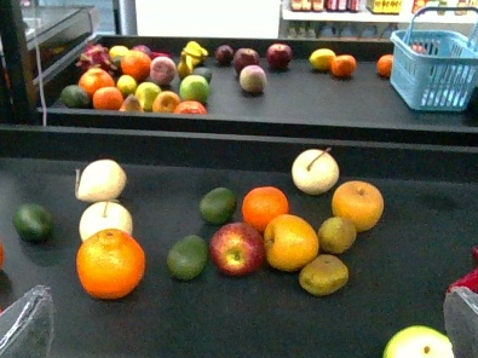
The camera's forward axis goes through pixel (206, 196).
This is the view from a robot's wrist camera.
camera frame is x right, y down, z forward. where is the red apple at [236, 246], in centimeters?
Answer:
(4.5, 7.2, 70.6)
